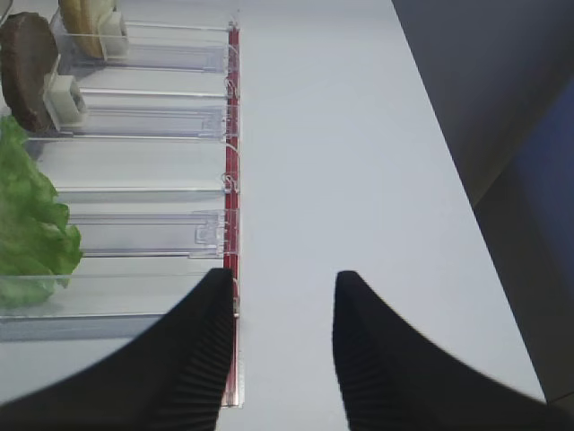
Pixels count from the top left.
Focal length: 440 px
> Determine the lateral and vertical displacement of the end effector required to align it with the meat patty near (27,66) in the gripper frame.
Left: 7.2 inches and up: 1.7 inches.
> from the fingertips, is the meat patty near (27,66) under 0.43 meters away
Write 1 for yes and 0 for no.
1
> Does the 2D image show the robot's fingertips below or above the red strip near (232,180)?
Below.
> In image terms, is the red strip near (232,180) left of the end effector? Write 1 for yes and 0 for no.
1
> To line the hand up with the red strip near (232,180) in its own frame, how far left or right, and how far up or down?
Left: 1.8 inches and down: 1.9 inches.
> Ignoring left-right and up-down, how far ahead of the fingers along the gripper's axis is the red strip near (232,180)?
9.5 inches.
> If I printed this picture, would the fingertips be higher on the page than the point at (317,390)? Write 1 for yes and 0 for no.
1.
